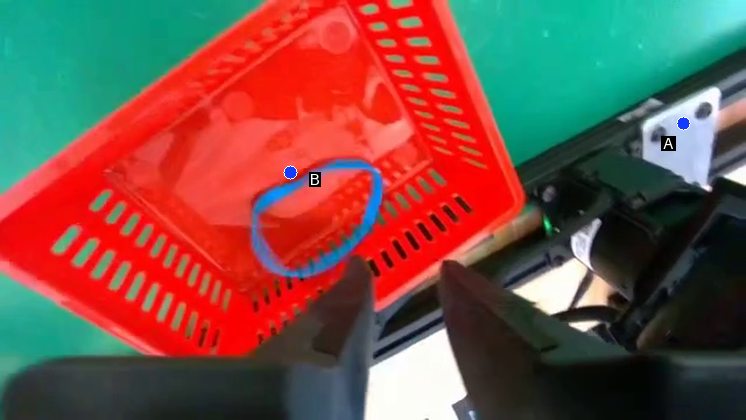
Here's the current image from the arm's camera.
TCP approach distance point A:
11.9 centimetres
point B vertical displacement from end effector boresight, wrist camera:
1.0 centimetres up
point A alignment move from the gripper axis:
16.1 centimetres to the right; 2.8 centimetres up
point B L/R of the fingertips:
left
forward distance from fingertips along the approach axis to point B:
7.9 centimetres
